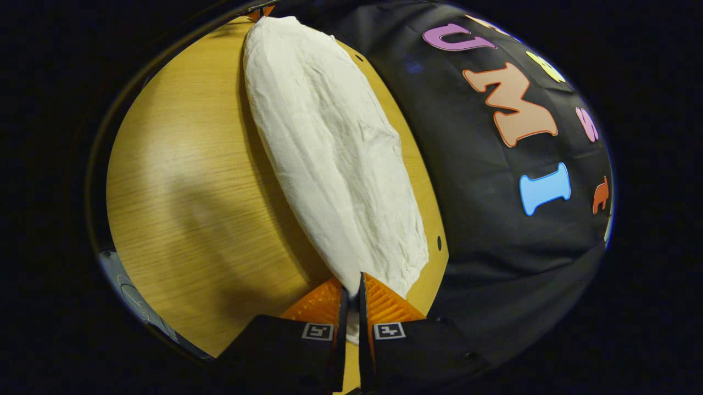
what depth is the spot at 417,108 at
1) 13.0 cm
2) 6.0 cm
3) 60.8 cm
4) 28.1 cm
3
Using depth, how far is the spot at 417,108 from the spot at 392,272?
1) 71.8 cm
2) 45.6 cm
1
farther from camera: the spot at 256,322 than the spot at 392,272?
1) No
2) Yes
1
